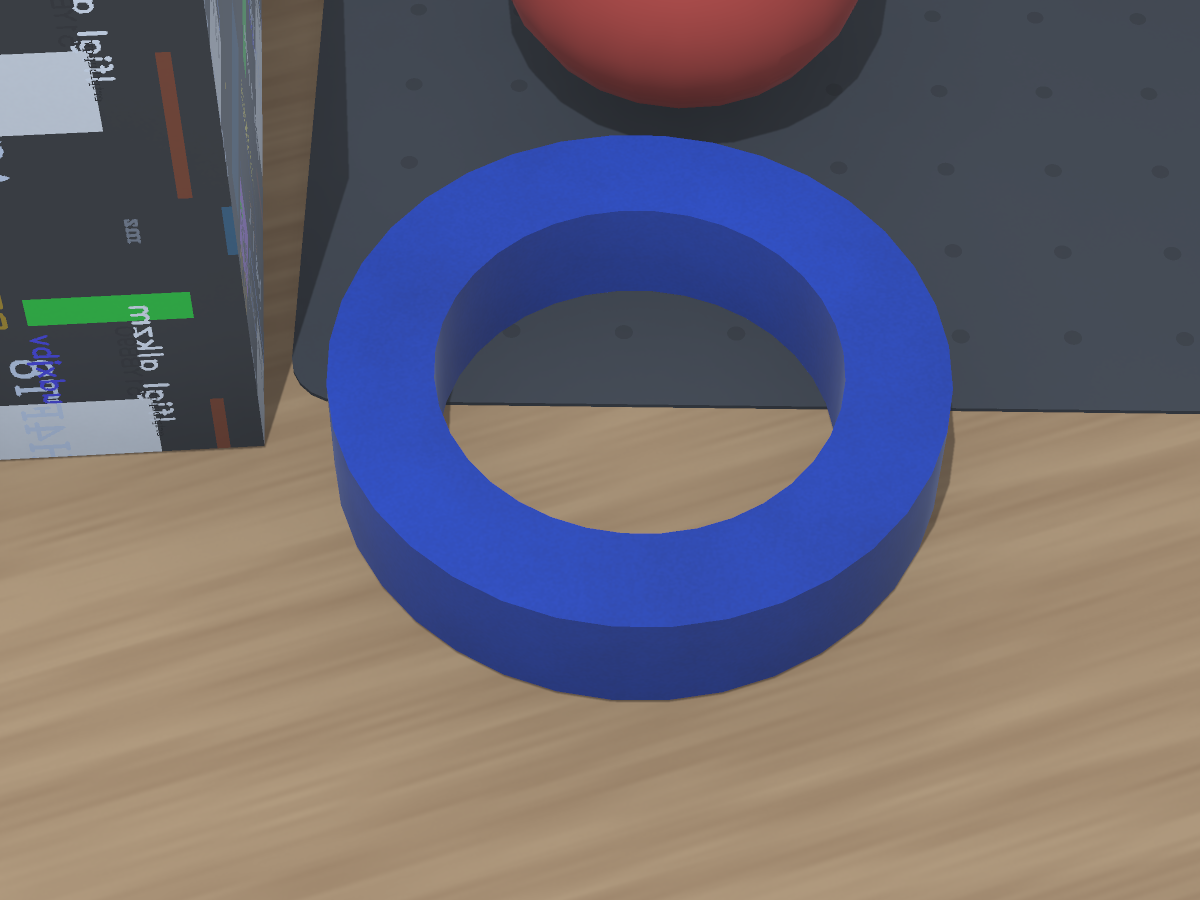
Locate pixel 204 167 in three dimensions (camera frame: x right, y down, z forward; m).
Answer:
(-0.067, -0.048, 0.485)

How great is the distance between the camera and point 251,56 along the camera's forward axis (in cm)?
57.3

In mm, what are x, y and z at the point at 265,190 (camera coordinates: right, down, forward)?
(-69, -53, 589)

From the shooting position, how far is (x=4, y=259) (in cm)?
50.0

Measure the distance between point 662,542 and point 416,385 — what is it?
0.186 feet

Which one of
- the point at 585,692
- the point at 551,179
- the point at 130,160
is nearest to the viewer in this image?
the point at 130,160

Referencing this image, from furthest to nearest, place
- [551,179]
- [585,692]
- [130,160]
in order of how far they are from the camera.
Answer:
[551,179] > [585,692] > [130,160]

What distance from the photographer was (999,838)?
50.1cm

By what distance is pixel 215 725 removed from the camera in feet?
1.681

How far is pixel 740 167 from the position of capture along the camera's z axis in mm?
560

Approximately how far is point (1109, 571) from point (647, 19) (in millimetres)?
138

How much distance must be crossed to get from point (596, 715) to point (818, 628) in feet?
0.140

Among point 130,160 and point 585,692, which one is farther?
point 585,692

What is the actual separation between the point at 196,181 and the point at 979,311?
16.7cm

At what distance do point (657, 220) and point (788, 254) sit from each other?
2.7 centimetres

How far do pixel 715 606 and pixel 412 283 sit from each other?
0.091 metres

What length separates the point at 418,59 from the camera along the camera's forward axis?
2.001ft

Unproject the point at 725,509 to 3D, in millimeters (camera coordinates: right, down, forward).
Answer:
(24, 11, 542)

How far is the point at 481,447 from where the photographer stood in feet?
1.805

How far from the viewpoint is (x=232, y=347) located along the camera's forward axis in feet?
1.720

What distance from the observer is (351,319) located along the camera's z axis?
53.6 cm

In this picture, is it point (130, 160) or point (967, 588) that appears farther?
point (967, 588)
